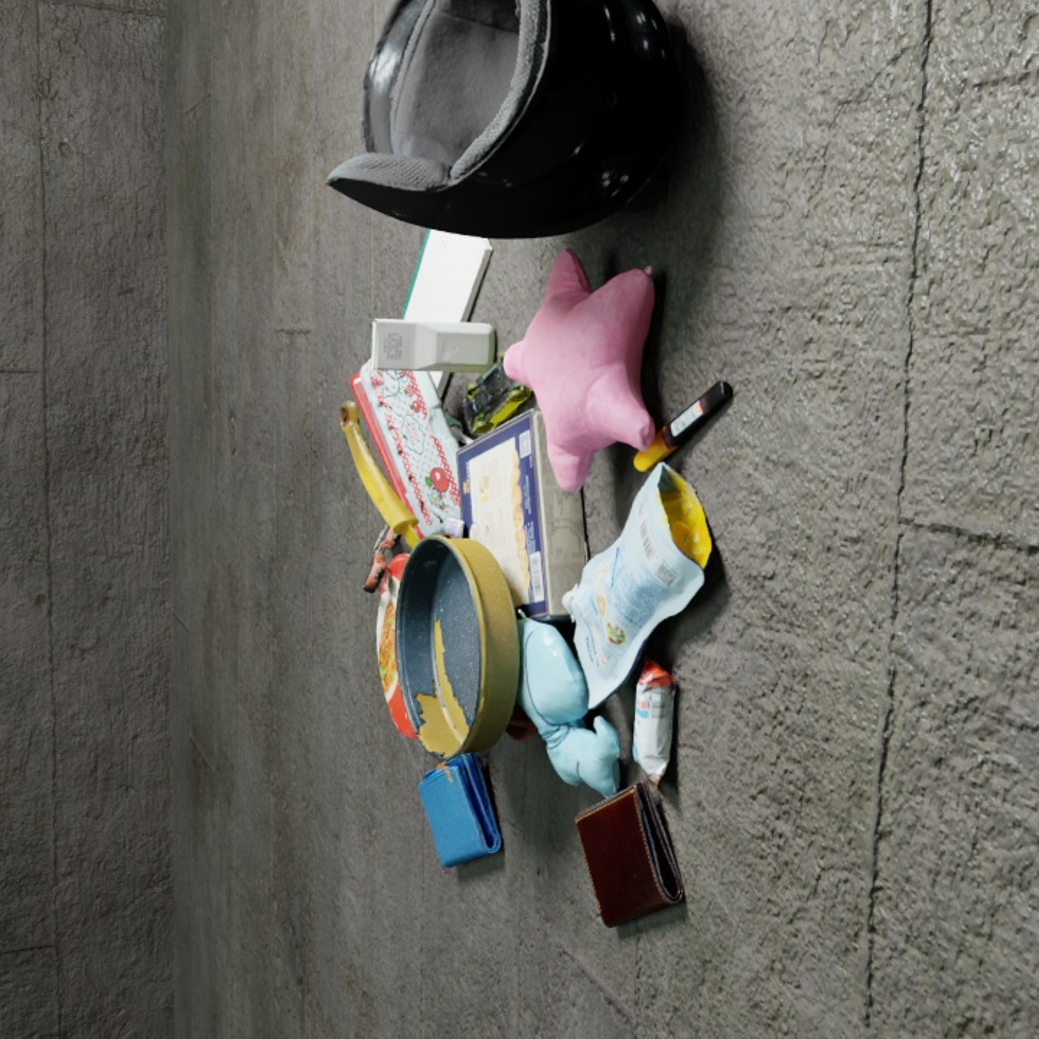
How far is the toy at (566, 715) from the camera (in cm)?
110.7
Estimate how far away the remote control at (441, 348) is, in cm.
126.8
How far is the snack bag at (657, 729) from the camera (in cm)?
100.4
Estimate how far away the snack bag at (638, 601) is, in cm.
100.9
